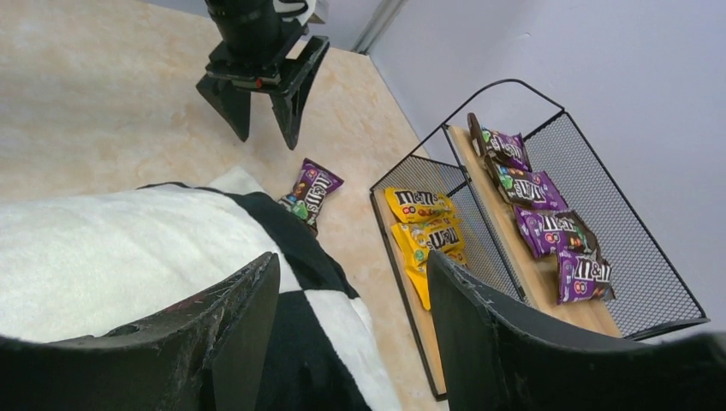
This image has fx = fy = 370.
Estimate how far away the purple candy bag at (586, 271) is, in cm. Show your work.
True size ≈ 4.6 cm
Edges: (586, 255), (586, 300)
Apparent size = 300 - 255 = 45 px
Distance from the camera = focal length × true size / apparent size = 370 × 4.6 / 45 = 37.8 cm
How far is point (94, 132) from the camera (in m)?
0.371
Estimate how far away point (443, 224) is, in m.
0.560
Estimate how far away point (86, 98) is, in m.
0.386
